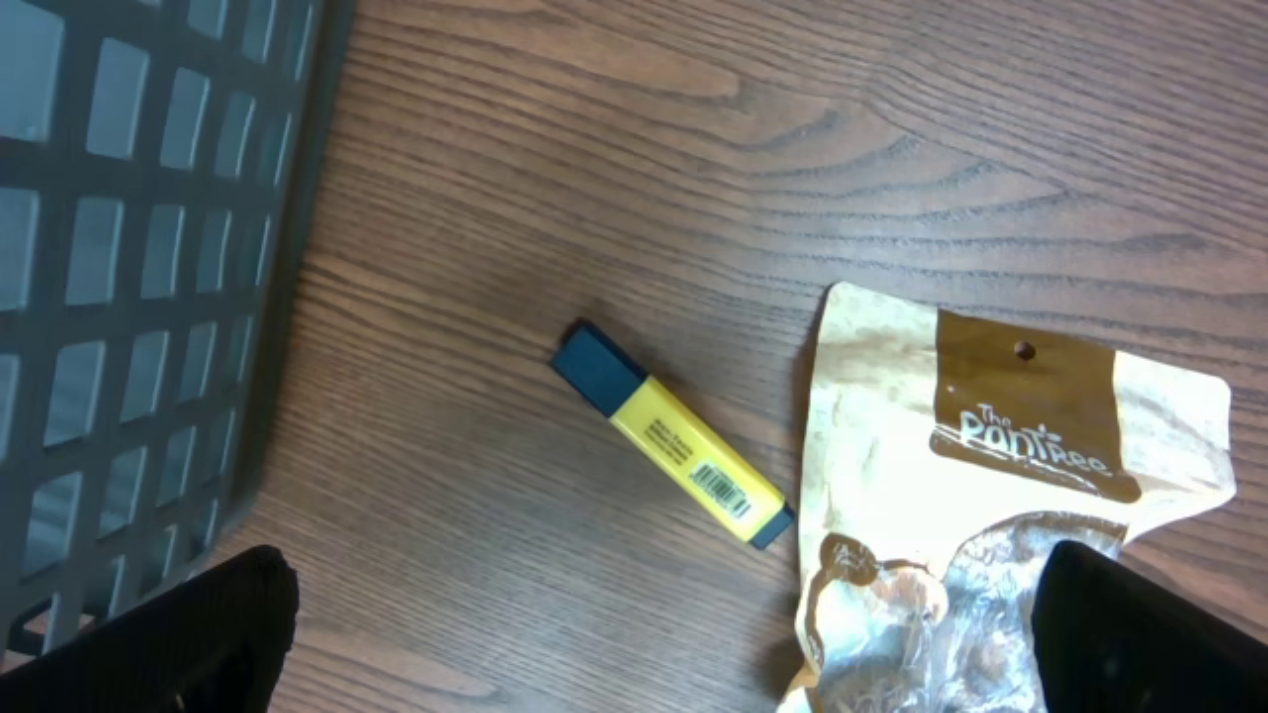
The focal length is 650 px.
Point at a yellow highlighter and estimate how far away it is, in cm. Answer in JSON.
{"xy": [597, 367], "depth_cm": 25.2}
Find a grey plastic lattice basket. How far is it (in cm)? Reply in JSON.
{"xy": [169, 92], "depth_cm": 16.0}
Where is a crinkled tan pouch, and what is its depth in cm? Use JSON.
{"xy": [1005, 438], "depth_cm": 22.5}
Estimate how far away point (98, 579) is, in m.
0.186
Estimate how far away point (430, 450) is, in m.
0.281
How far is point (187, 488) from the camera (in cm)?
22.0
